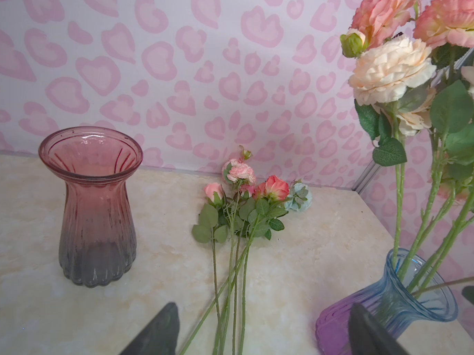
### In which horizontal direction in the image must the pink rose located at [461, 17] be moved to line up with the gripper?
Left.

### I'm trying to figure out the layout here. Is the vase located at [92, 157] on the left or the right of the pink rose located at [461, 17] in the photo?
Left.

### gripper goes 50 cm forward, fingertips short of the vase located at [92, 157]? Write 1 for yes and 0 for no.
0

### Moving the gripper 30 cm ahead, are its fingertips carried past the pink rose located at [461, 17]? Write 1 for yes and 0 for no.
1

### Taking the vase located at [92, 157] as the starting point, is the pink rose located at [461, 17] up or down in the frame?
Up.

